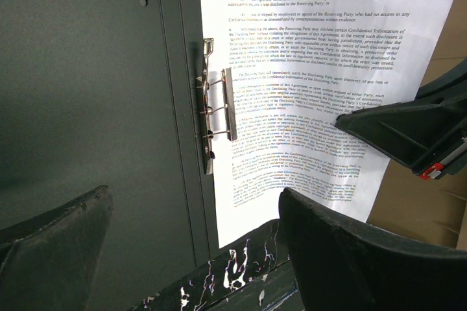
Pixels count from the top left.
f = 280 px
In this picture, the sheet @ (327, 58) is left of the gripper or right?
Right
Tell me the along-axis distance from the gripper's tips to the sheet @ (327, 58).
~6.6 in
